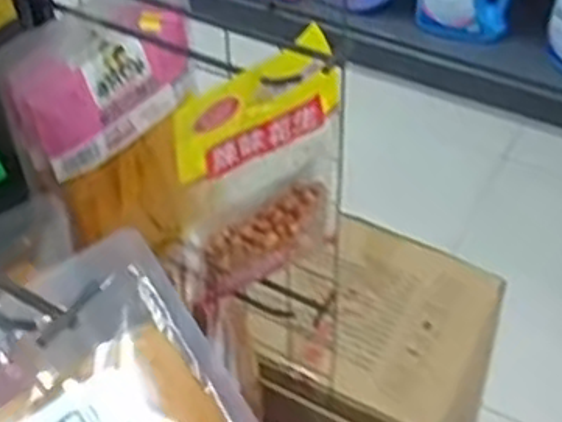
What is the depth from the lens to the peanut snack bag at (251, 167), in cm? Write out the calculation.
Edge pixels: (315, 24), (194, 312)
True span across the line of sight ≈ 22.9 cm
Span in pixels = √((315 - 194)² + (312 - 24)²) = 312 px
Focal length ≈ 880 px
Depth = focal length · true span / span in pixels = 880 · 22.9 / 312 = 64.6 cm
